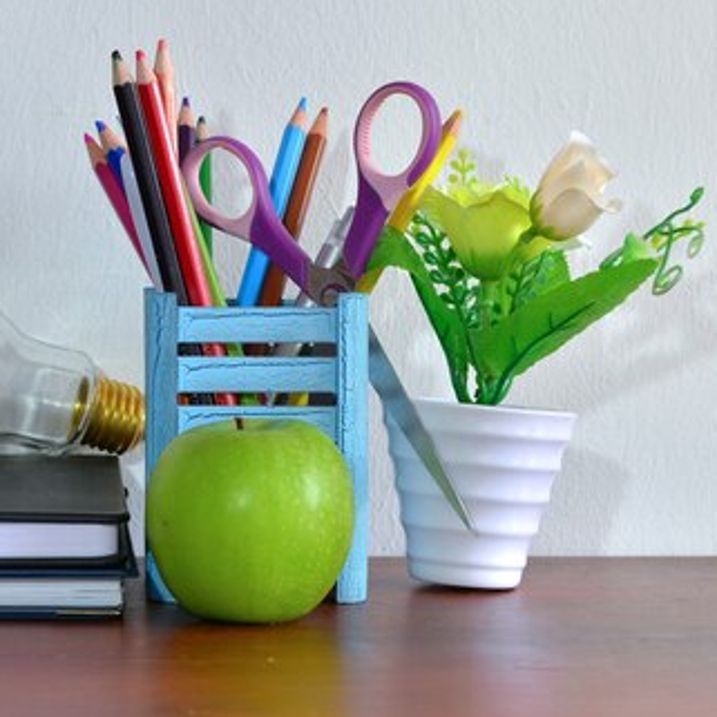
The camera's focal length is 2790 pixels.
(1) Need depth of the artificial flower bouquet from the camera.
A: 926 mm B: 1581 mm
Solution: A
(2) Say whether the scissors is located less than 2000 mm from the camera that shot this.
A: No B: Yes
Solution: B
(3) For this image, determine the depth of the blue wooden pencil holder.
A: 890 mm B: 1578 mm C: 2800 mm
Solution: A
(4) Along the viewing direction, how far away is the red pencil at 170,184?
A: 897 mm B: 1609 mm C: 2888 mm D: 5183 mm
Solution: A
